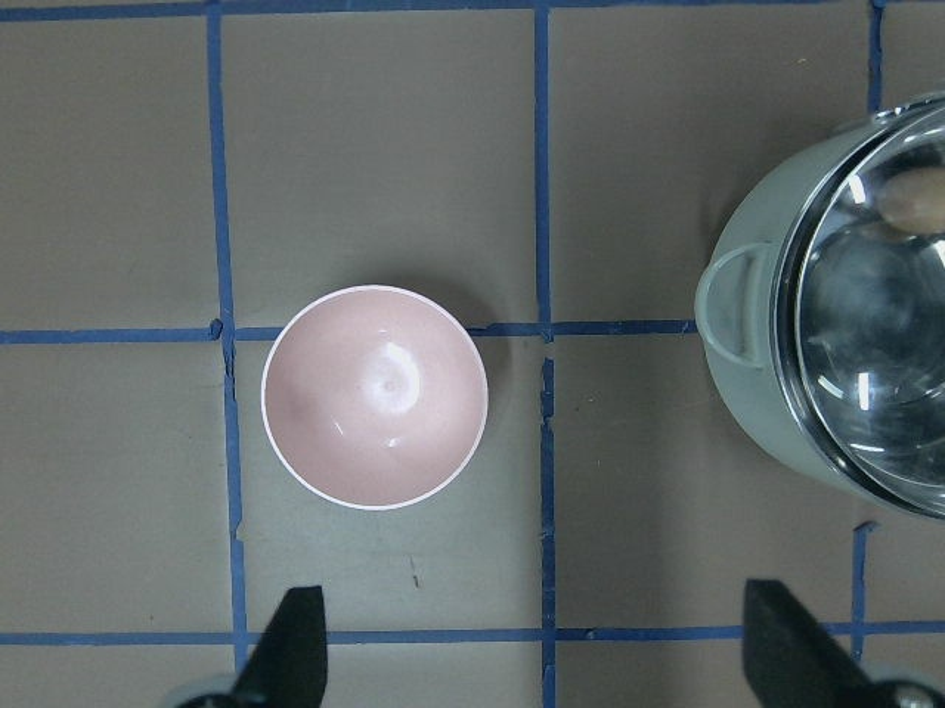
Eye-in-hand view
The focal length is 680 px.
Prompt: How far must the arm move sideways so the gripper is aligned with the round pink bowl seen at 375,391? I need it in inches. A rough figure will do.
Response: Compared with the fingertips, the round pink bowl seen at 375,391 sits off to the side by 3 in left.

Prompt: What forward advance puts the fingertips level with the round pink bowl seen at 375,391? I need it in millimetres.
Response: The fingertips would draw even with the round pink bowl seen at 375,391 after a forward move of 352 mm.

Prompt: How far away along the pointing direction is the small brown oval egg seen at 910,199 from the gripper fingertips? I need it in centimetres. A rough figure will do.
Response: The remaining forward travel before the fingers are even with the small brown oval egg seen at 910,199 is 29 cm.

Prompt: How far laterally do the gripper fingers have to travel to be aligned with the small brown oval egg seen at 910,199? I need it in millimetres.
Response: Measured left/right from the fingertips, the small brown oval egg seen at 910,199 sits 263 mm right.

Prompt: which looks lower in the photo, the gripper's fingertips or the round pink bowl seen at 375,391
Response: The gripper's fingertips are lower in the photo.

